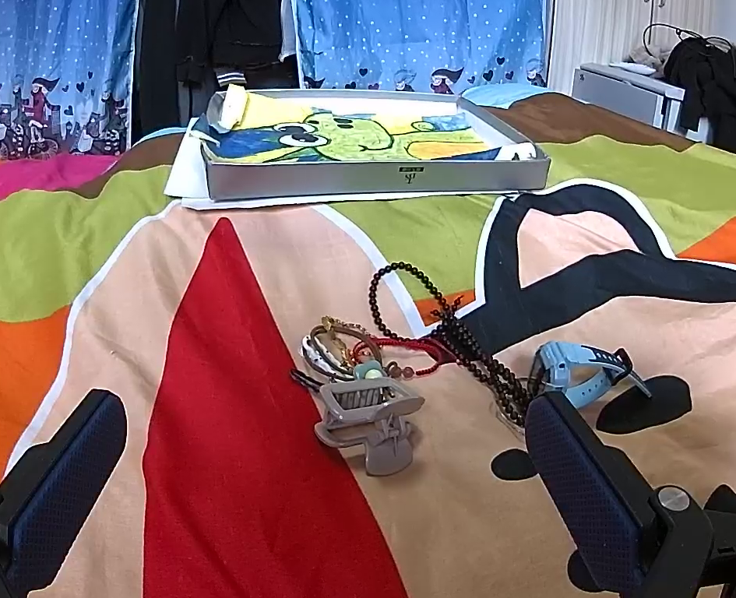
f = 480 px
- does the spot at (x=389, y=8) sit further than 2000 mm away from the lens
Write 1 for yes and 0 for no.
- 0
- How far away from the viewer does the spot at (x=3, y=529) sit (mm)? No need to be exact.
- 56 mm.
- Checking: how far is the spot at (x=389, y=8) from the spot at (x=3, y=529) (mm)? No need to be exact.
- 1219 mm.
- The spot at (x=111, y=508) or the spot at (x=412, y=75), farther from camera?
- The spot at (x=412, y=75).
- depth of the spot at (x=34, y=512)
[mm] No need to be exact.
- 63 mm.
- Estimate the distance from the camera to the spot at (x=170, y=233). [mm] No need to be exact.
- 380 mm.
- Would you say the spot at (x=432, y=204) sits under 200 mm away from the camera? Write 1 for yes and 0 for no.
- 0
